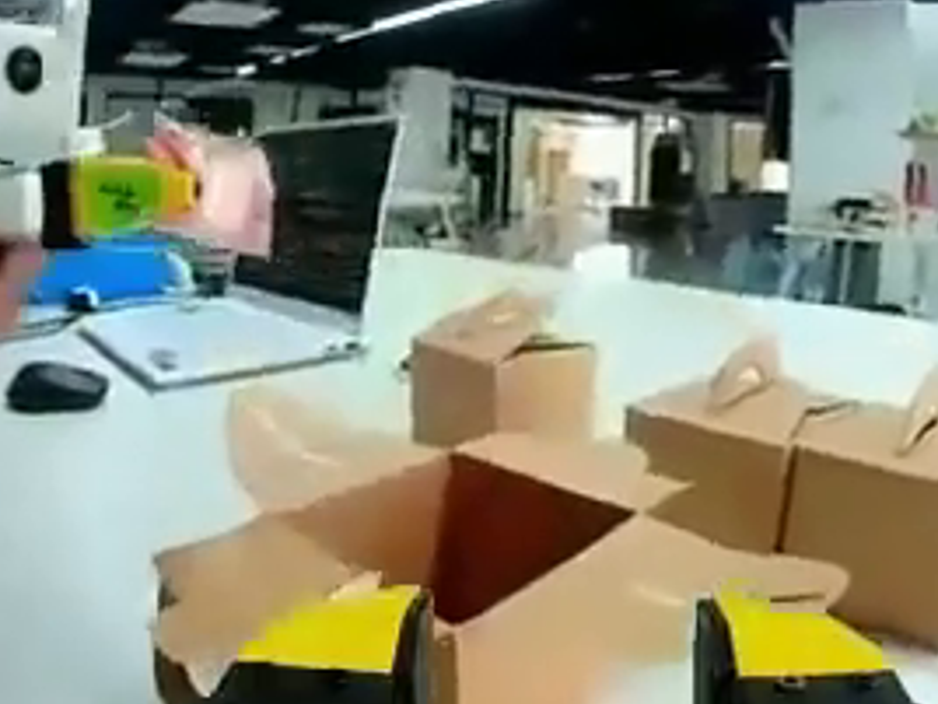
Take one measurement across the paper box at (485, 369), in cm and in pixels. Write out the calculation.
True span ≈ 13.0 cm
Endpoints: (412, 373), (597, 363)
Span in pixels = √((597 - 412)² + (373 - 363)²) = 185 px
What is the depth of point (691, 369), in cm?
77.1
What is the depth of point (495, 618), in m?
0.18
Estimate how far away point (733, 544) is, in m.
0.34
